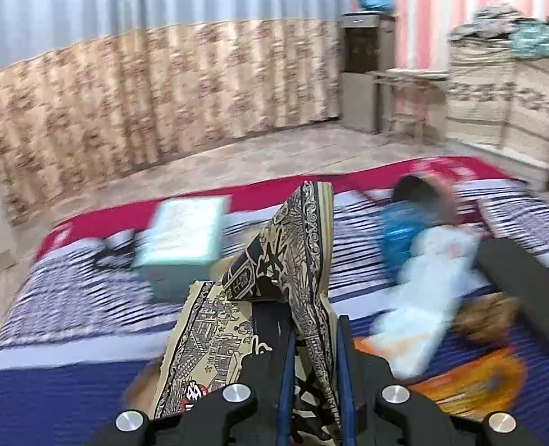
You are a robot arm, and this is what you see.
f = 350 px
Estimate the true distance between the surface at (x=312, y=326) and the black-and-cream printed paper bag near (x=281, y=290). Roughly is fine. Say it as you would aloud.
Two centimetres
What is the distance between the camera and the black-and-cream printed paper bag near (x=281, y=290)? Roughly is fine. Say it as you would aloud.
Twelve centimetres
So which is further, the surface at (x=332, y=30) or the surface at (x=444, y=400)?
The surface at (x=332, y=30)
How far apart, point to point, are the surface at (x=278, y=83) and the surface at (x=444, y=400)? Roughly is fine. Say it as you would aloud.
Two hundred seventy-three centimetres
